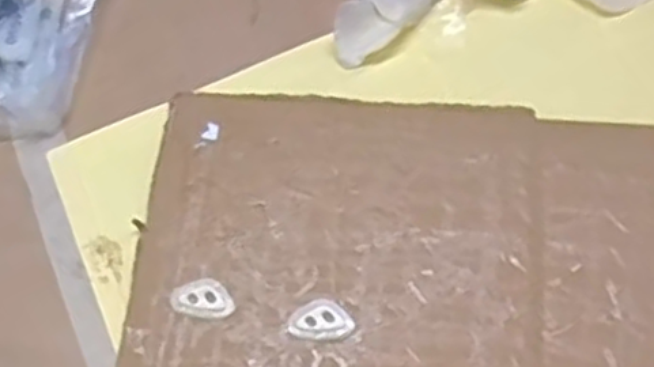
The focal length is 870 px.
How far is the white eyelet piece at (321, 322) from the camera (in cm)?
34.6
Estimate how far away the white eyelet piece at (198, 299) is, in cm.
35.3
